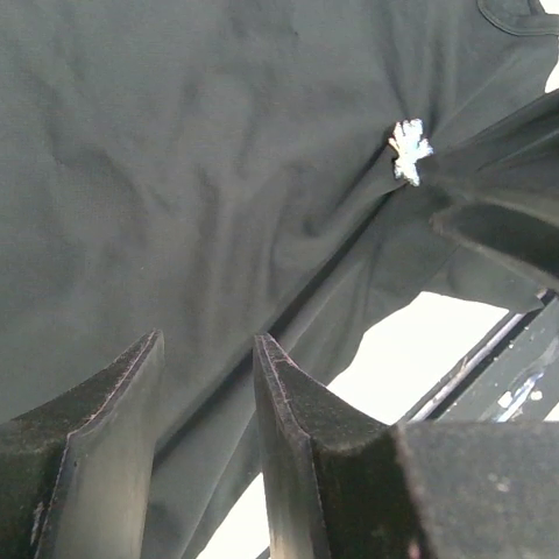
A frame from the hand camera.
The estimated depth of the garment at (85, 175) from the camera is two hundred one millimetres.
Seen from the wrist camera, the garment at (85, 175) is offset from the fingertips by fifty-six millimetres left.
